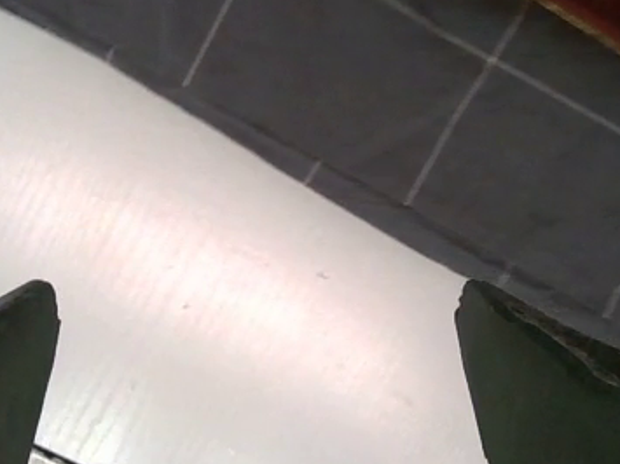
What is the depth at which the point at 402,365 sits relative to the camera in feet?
0.996

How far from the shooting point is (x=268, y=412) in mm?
312

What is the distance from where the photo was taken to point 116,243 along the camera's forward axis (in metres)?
0.286

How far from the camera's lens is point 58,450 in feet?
1.049

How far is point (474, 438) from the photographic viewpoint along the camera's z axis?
0.315 m

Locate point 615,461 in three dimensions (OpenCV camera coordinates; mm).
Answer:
(38, 28, 87)

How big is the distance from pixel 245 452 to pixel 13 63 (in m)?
0.200

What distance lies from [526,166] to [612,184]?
0.113ft

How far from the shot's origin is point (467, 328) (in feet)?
0.478

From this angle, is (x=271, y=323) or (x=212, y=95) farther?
(x=271, y=323)

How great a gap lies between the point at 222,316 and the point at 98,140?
0.092 m

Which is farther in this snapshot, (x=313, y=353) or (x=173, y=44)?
(x=313, y=353)

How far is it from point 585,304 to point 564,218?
38mm

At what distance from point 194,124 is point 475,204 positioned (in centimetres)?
11.6

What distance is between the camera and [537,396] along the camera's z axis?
11.1 centimetres

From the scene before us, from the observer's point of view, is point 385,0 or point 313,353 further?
point 313,353

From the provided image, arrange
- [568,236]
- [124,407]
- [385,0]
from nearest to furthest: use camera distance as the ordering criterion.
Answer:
[385,0] < [568,236] < [124,407]

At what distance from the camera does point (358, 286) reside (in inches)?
11.49

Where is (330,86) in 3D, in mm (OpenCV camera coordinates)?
(8, -55, 255)

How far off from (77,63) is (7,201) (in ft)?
0.221

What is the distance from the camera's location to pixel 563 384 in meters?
0.101

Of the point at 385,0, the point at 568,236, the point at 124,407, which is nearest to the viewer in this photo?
the point at 385,0

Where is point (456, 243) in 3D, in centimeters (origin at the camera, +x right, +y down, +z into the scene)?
(5.8, 0.4, 27.6)
